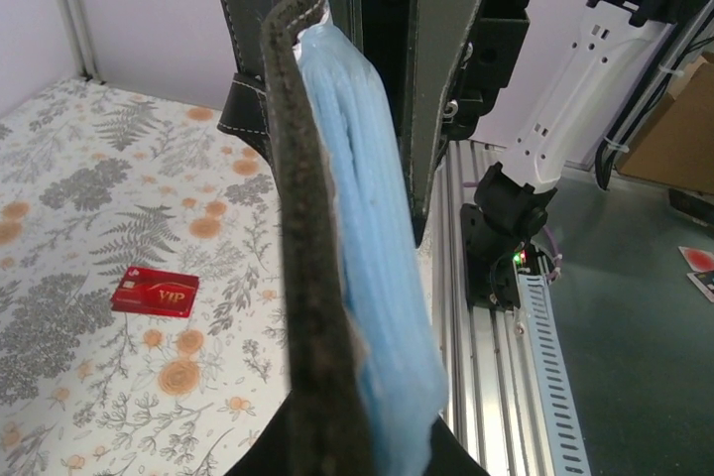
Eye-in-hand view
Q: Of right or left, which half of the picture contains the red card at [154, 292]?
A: left
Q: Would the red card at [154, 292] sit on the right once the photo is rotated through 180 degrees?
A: yes
